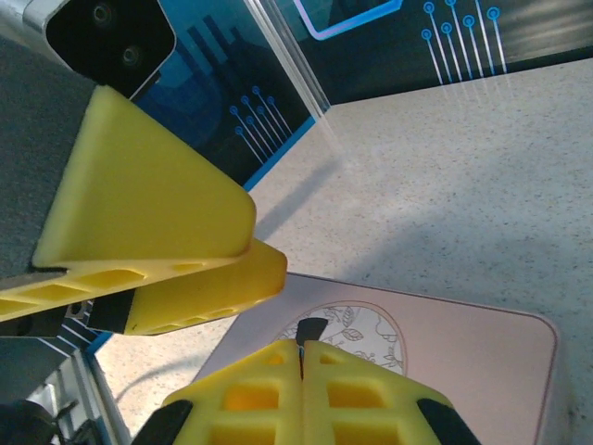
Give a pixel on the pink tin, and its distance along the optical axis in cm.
(463,352), 20 cm

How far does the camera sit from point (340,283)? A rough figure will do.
About 30 cm from the camera.

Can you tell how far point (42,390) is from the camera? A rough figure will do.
Maybe 62 cm.

